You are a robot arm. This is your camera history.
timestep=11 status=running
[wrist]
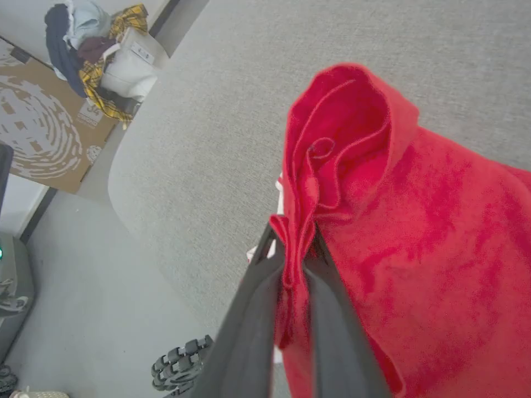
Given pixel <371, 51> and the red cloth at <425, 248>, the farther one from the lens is pixel <371, 51>.
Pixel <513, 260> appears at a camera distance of 11.2 centimeters.
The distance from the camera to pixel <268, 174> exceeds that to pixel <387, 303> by 10.6 centimeters.
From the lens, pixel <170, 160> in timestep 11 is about 34.2 centimeters away.
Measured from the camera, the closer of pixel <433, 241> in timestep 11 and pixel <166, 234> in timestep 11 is pixel <433, 241> in timestep 11.
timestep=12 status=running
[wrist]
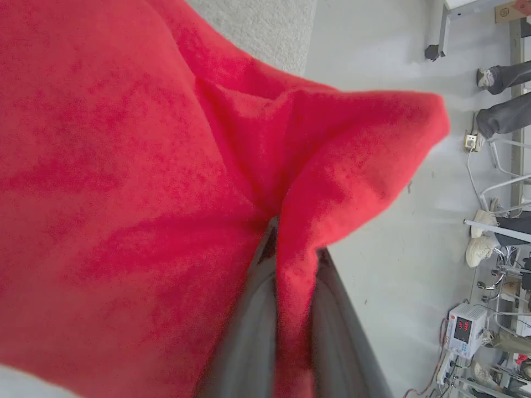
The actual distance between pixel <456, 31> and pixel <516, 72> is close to 48.6 centimeters.
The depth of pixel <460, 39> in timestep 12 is 125.8 centimeters.
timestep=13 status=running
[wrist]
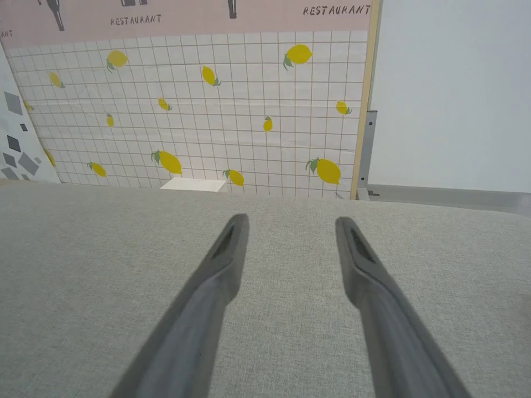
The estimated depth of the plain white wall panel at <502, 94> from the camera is 81.3 centimeters.
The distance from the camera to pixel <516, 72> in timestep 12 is 135.7 centimeters.
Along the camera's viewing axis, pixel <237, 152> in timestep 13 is 96.6 centimeters out.
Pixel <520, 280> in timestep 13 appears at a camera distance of 26.3 centimeters.
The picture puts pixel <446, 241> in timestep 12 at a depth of 141.3 centimeters.
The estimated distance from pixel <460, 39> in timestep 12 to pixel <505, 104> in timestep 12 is 44.8 centimeters.
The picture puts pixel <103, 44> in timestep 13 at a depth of 88.6 centimeters.
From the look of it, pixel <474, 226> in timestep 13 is 35.4 centimeters from the camera.
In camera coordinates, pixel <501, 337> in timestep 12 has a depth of 210.5 centimeters.
